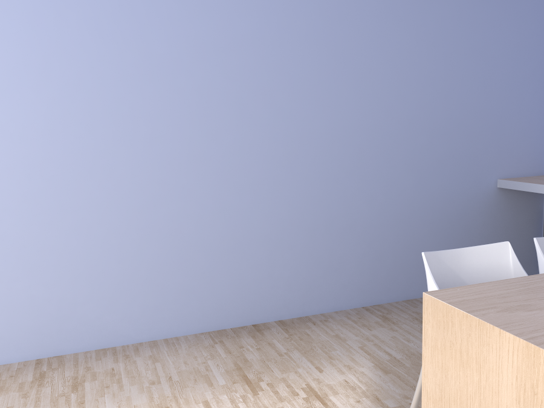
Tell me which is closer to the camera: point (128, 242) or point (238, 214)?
point (128, 242)

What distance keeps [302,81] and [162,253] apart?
141cm

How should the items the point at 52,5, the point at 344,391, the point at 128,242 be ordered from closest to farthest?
1. the point at 344,391
2. the point at 52,5
3. the point at 128,242

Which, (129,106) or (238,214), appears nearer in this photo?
(129,106)

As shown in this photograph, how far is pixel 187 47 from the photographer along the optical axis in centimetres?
319

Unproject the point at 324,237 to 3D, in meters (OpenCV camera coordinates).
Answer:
(0.36, 0.23, 3.67)

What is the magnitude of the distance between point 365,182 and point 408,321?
3.19 feet

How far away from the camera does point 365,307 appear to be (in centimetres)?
383

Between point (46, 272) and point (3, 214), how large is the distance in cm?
41

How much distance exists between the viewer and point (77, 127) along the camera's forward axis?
3.03 metres

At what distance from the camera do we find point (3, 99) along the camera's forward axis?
2884mm

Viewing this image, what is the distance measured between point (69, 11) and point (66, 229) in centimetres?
122

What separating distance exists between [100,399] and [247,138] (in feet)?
5.65

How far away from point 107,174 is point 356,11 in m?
1.91

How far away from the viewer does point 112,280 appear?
10.6ft

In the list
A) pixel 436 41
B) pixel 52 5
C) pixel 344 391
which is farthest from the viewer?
pixel 436 41

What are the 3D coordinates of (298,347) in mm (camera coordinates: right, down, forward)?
(160, 853, 3196)

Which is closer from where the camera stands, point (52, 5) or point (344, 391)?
point (344, 391)

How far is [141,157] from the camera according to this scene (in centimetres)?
318

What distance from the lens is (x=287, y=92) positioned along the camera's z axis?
3439 millimetres

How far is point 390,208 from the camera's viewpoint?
382 cm

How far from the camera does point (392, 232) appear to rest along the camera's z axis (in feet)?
12.6

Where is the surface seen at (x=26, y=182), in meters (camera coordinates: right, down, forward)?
(-1.38, -0.12, 2.98)
